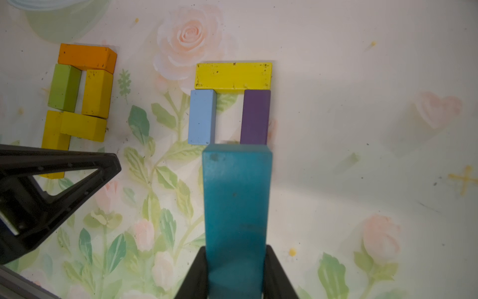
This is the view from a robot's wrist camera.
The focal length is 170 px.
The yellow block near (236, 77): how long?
87 millimetres
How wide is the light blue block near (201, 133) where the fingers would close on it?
31 millimetres
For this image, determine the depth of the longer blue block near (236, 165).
68 millimetres
